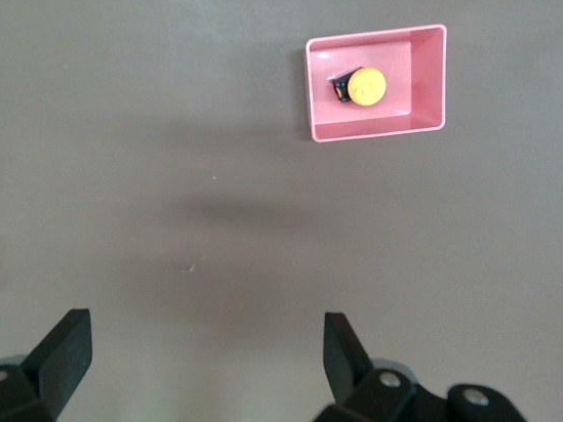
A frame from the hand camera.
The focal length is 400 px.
The pink tray @ 411,53 is located 43.1 centimetres from the end effector's fingertips.
The yellow button @ 365,88 is located 32.1 centimetres from the end effector's fingertips.
